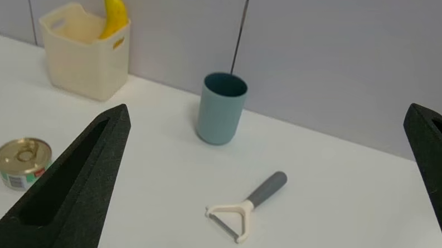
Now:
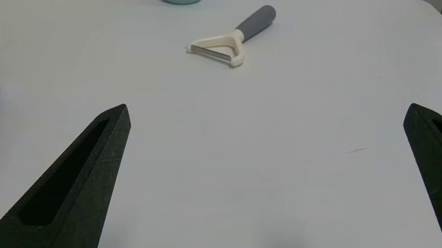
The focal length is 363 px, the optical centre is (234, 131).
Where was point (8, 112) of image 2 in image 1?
out of view
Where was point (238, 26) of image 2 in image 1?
[249, 197]
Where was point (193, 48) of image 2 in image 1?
[209, 215]
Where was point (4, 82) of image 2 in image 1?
hidden
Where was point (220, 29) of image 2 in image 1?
[238, 184]
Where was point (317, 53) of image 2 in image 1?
[310, 232]
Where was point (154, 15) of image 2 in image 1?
[188, 155]
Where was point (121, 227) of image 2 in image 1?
out of view
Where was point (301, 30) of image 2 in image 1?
[305, 197]
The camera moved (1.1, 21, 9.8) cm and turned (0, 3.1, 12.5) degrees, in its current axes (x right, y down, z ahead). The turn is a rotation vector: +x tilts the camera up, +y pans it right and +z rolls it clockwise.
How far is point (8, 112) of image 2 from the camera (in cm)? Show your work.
Same point in image 1: out of view, so can't triangulate
Depth by eye ~ 29.9 cm
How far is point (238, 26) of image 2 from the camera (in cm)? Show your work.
Same point in image 1: (249, 197)
Lens distortion: small
With the camera's turn undone = (249, 197) rotated by (0, -3.1, -12.5) degrees = (243, 194)
Disparity in y = 194 - 26 = 168 px
Pixels from centre = 194 - 131 = 63 px
Depth = (focal length * move down - pixels from centre * move ahead) / disparity = (363 * 21 - 63 * 9.8) / 168 = (7623 - 617.4) / 168 = 7005.6 / 168 = 41.7 cm
